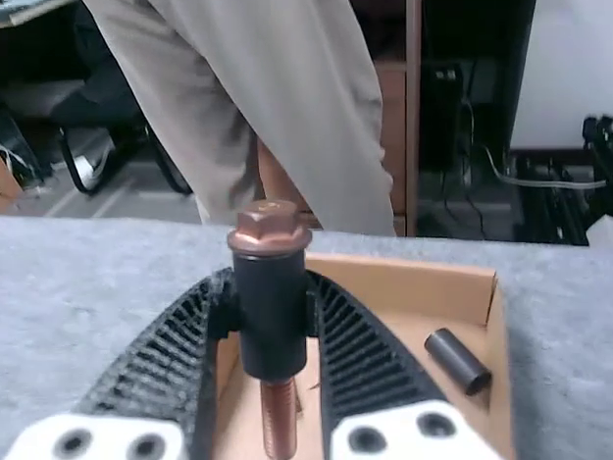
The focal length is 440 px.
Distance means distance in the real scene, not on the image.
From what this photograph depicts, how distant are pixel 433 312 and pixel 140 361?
223mm

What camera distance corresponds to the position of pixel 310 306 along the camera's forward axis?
0.12m

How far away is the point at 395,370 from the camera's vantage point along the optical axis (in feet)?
0.30

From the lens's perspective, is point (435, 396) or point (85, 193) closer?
point (435, 396)

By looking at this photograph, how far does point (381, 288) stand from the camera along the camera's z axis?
0.29 m

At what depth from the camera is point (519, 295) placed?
28.9cm

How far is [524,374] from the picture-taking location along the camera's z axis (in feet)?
0.82

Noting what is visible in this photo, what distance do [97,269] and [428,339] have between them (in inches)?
11.20

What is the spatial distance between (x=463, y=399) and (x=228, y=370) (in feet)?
0.45

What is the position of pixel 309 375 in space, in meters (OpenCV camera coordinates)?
(0.002, 0.088, 0.272)

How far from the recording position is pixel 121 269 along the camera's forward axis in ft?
1.25

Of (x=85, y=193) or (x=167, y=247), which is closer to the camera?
(x=167, y=247)

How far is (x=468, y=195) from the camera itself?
4.176 ft

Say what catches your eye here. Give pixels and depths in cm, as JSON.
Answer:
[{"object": "copper bolt", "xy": [270, 231], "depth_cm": 11.7}]

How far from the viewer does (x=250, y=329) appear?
121 millimetres

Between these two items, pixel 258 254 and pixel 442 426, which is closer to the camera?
pixel 442 426

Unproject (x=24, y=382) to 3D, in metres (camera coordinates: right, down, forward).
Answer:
(-0.195, 0.105, 0.307)

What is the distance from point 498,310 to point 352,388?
194mm
